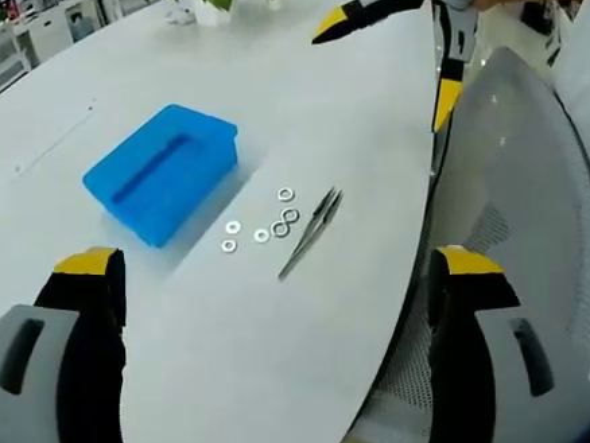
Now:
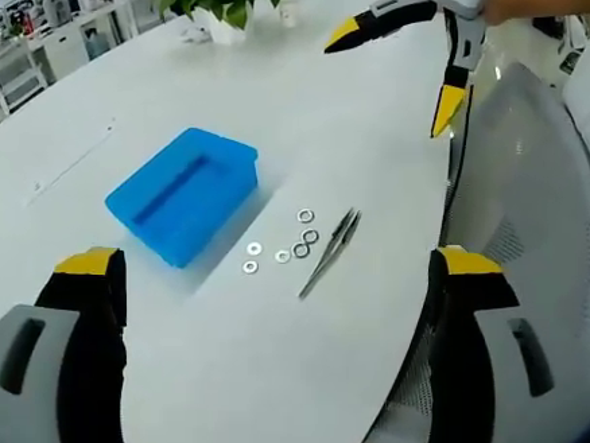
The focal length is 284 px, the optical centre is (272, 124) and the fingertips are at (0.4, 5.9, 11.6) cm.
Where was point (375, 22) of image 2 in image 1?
[362, 11]
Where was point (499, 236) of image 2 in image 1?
[483, 221]
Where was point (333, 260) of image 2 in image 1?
[314, 240]
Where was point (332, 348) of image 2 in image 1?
[313, 332]
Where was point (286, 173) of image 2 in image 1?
[266, 150]
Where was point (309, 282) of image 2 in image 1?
[288, 262]
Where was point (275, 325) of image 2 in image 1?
[254, 306]
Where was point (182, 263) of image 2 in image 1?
[160, 242]
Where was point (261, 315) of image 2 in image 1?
[240, 296]
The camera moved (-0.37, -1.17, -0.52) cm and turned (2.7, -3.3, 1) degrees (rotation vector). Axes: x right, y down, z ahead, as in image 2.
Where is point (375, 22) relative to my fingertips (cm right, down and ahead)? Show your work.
In image 1: (362, 11)
Lens distortion: too large to triangulate
Depth ~ 27.6 cm
Right of the camera ~ 11.0 cm
Down from the camera ~ -10.9 cm
From the fingertips = (right, down, depth) - fingertips = (11.0, -10.9, 27.6) - (0.4, 5.9, 11.6) = (10.6, -16.8, 16.0) cm
Is that point where the fingertips would close? no
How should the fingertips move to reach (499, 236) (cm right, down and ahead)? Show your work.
In image 1: (483, 221)
Lens distortion: too large to triangulate
Depth ~ 21.3 cm
Right of the camera ~ 24.2 cm
Down from the camera ~ 12.0 cm
From the fingertips = (right, down, depth) - fingertips = (24.2, 12.0, 21.3) - (0.4, 5.9, 11.6) = (23.8, 6.1, 9.7) cm
Is that point where the fingertips would close? no
